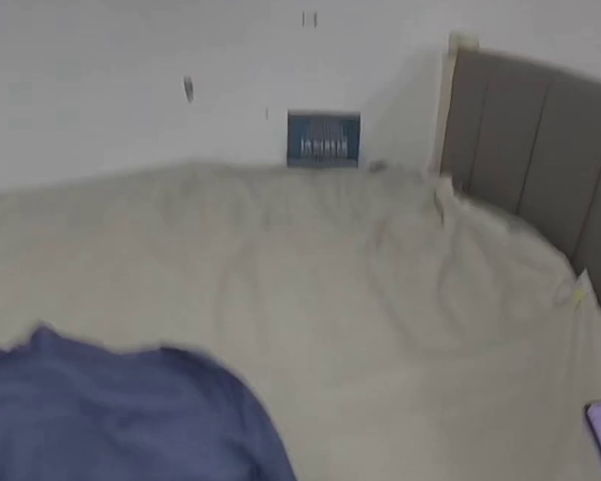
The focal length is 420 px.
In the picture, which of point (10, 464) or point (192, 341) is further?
point (192, 341)

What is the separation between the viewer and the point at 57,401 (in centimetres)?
29.7

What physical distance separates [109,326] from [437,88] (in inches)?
37.11

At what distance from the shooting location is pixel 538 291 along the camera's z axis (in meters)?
0.536

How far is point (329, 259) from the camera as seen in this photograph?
22.76 inches

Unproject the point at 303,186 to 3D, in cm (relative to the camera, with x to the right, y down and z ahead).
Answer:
(0.9, -10.7, 84.1)

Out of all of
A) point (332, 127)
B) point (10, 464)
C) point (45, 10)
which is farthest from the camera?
point (332, 127)

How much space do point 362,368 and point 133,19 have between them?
82.8 cm

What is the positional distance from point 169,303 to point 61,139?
653 mm

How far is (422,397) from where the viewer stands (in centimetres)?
37.1

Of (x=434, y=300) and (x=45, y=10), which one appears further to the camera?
(x=45, y=10)

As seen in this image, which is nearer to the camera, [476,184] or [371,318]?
[371,318]

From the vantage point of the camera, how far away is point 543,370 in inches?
16.22

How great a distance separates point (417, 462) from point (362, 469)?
0.048m

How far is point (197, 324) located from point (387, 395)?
20.8cm

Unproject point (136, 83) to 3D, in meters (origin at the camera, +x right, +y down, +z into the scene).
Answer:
(-0.341, -0.362, 0.865)

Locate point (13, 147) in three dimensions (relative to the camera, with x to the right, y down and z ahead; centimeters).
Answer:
(-66.1, -25.6, 84.3)

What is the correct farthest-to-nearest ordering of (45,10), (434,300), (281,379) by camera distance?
(45,10) > (434,300) > (281,379)

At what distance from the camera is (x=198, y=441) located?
11.43 inches

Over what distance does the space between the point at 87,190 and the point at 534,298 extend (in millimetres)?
803

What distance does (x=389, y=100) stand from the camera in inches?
39.72

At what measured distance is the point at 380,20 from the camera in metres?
0.919

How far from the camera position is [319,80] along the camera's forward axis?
0.956 meters
